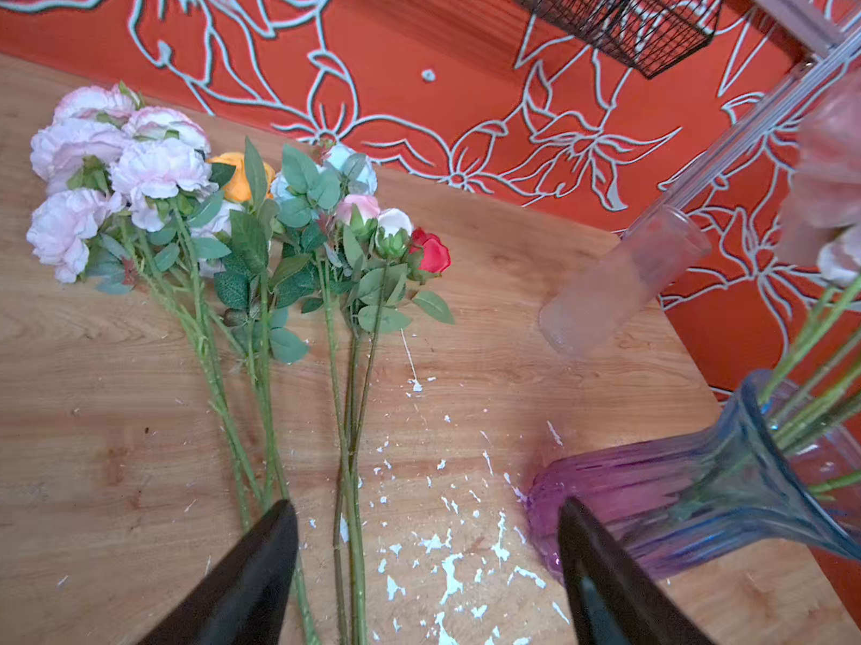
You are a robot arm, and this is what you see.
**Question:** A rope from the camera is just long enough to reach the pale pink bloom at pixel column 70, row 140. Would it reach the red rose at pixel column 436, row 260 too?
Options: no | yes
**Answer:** no

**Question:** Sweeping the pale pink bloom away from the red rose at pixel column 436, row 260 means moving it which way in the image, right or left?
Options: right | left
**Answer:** left

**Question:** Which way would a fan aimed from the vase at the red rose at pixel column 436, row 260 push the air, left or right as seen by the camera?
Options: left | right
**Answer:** left

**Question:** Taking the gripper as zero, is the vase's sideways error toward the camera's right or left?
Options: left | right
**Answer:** right

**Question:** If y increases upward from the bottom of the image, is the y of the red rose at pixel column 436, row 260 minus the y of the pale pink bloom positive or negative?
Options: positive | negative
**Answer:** negative

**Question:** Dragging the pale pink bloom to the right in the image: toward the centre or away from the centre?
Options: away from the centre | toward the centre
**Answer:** toward the centre

